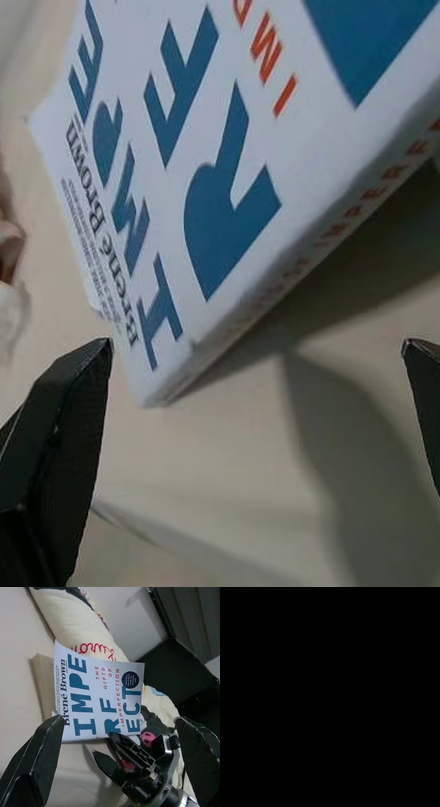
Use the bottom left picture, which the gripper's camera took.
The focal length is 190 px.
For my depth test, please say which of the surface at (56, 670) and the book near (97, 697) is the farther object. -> The book near (97, 697) is deeper.
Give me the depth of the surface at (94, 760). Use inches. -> 11.0 in.
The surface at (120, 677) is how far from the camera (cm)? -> Estimated at 36.1 cm.
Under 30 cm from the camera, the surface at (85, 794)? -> Yes
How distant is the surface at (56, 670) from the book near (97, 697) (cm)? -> It comes to 8.2 cm.
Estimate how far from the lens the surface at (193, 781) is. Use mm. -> 88 mm or so.
